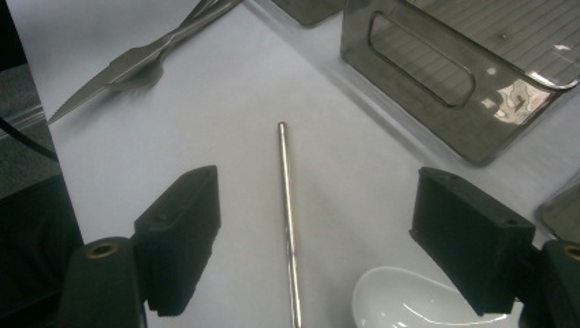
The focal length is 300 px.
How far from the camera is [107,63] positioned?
0.280 meters

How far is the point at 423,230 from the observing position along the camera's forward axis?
9.5cm

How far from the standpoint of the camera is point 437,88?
236 mm

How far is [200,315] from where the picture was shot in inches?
6.54

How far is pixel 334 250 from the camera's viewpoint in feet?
0.592

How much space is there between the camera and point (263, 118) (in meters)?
0.236

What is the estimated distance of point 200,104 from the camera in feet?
0.810

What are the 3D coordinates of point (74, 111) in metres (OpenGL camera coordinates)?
(-0.183, 0.045, -0.251)

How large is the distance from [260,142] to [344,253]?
0.326 ft

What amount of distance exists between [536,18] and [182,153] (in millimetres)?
340

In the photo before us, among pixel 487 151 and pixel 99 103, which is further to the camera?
pixel 99 103

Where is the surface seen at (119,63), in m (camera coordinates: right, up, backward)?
(-0.149, 0.089, -0.260)

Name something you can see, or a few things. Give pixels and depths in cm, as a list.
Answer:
- white spoon bowl (412, 302): 16.3 cm

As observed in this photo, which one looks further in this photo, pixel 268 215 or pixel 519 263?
pixel 268 215

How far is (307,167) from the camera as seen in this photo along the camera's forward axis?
211mm

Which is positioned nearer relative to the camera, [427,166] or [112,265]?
[112,265]

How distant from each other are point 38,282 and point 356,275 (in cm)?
24.6

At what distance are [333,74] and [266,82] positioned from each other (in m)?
0.058
